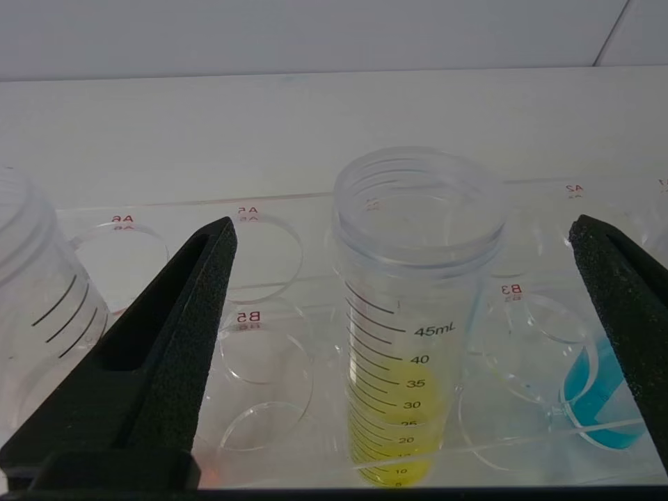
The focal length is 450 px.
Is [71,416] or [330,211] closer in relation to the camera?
[71,416]

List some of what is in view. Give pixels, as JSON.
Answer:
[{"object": "clear rack", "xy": [263, 278]}]

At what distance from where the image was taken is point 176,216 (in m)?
0.224

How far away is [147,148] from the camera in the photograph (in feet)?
0.818

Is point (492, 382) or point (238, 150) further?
point (238, 150)

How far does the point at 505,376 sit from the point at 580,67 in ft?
0.781

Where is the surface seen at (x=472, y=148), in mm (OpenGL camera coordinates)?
(80, 59, -252)

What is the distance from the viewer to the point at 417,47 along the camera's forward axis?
27.7cm

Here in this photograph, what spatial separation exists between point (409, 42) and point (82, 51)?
19.3 cm

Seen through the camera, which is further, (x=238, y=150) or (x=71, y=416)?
(x=238, y=150)

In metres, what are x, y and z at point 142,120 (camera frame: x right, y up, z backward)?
(-0.108, 0.074, -0.262)

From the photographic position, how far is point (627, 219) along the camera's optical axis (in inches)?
8.88

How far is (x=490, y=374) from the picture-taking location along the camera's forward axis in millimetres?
179

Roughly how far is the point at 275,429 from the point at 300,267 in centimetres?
7.1

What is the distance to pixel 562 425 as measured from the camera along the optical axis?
0.167m

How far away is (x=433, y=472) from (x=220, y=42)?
0.826 feet

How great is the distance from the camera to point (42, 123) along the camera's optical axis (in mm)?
258

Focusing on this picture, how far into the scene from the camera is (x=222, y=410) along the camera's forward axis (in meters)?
0.172
